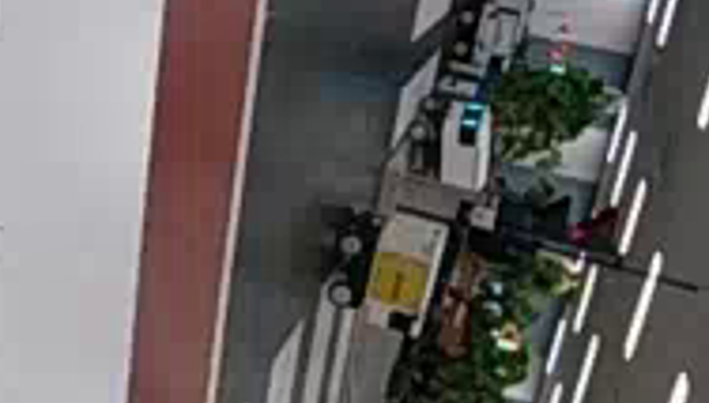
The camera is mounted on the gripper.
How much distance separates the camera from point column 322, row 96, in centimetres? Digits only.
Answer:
439
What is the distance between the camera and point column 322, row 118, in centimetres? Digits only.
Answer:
451
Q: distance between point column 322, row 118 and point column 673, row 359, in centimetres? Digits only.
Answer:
444
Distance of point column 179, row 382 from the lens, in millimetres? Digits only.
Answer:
3459
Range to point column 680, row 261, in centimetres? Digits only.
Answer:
795
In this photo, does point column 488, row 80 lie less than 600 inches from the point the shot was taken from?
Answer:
yes
